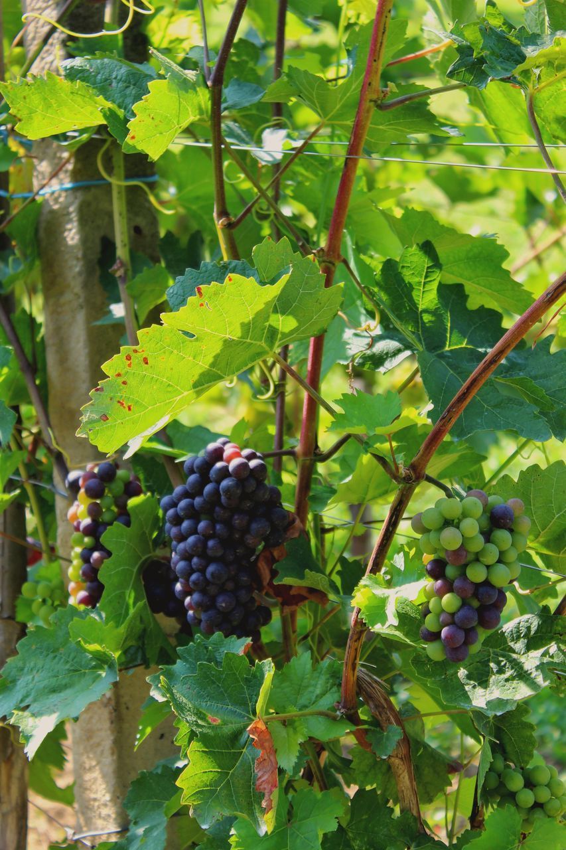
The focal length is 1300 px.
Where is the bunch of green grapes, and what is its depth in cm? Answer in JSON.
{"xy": [468, 570], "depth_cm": 77.6}
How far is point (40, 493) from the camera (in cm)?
119.3
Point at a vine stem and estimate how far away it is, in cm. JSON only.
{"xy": [121, 242], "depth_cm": 110.3}
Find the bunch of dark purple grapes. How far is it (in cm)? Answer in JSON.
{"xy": [223, 537], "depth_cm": 88.3}
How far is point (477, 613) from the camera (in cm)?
78.2
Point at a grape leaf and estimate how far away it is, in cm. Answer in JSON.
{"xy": [204, 354], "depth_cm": 81.8}
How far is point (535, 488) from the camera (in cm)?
85.6
